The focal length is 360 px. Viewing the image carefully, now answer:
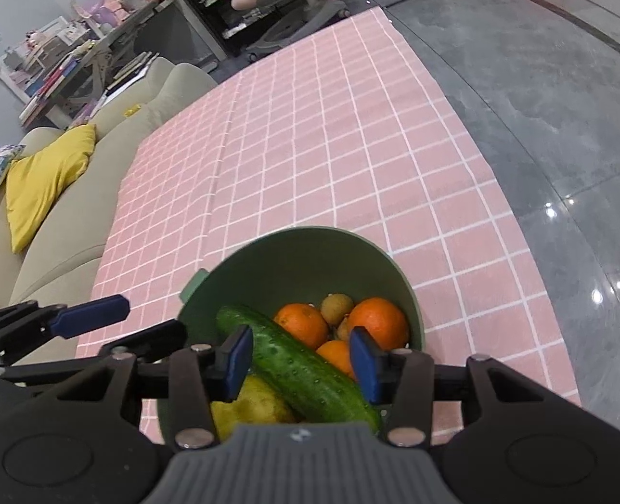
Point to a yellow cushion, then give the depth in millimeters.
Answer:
(46, 179), 979 millimeters

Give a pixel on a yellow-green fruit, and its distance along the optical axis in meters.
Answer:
[248, 408], 0.222 meters

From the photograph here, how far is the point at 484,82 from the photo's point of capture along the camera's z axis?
946mm

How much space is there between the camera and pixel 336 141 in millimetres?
430

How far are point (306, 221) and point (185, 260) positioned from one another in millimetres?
177

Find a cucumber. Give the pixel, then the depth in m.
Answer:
(302, 367), 0.210 m

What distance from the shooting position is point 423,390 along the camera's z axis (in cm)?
7.5

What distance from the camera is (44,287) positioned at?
2.307 ft

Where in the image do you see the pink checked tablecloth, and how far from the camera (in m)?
[331, 141], 0.433 m

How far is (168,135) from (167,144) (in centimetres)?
4.6

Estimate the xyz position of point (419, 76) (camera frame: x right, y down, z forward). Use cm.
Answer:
(14.7, -23.4, 42.6)

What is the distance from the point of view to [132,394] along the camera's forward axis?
0.246 feet

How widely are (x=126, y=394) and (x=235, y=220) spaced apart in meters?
0.378

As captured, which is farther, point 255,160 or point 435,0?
point 435,0

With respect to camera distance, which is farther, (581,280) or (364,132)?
(581,280)

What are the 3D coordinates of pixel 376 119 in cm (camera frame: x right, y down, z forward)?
(8.2, -16.3, 41.7)

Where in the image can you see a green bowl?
[306, 252]

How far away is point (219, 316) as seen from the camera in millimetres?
269

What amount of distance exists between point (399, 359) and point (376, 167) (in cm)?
30.2

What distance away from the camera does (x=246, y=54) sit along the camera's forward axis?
214.8 cm

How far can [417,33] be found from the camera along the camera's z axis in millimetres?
1292

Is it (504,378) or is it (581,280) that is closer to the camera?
(504,378)

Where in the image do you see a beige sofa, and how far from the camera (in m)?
(66, 223), 0.825 m
